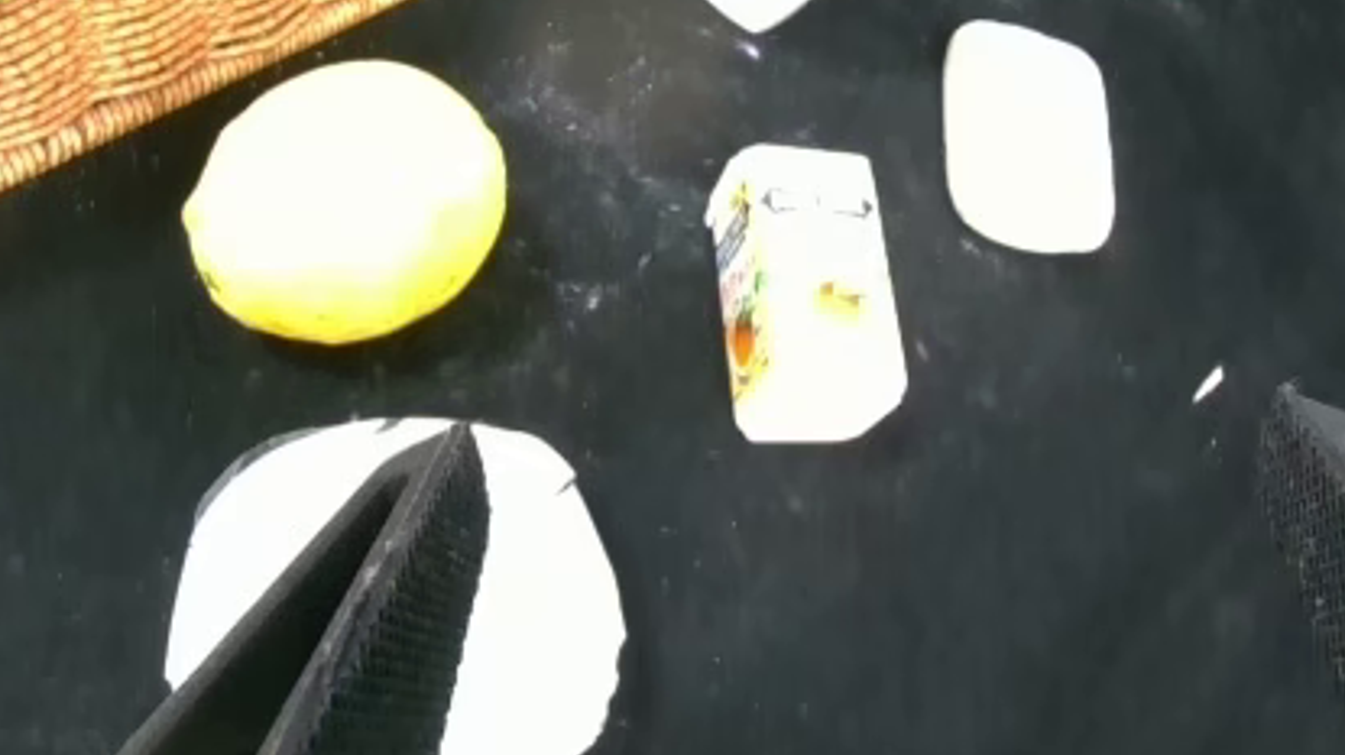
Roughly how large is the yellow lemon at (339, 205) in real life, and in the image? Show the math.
True size ≈ 7.7 cm
Edge pixels: (201, 275), (488, 132)
Apparent size = √((488 - 201)² + (275 - 132)²) = 321 px
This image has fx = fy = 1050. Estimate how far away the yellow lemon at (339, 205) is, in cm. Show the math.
Depth = focal length · true size / apparent size = 1050 · 7.7 / 321 = 25.2 cm
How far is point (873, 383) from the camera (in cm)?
29.9
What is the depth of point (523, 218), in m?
0.318
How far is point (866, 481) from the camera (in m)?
0.331
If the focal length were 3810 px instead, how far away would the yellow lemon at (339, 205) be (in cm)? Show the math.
Depth = focal length · true size / apparent size = 3810 · 7.7 / 321 = 91.4 cm
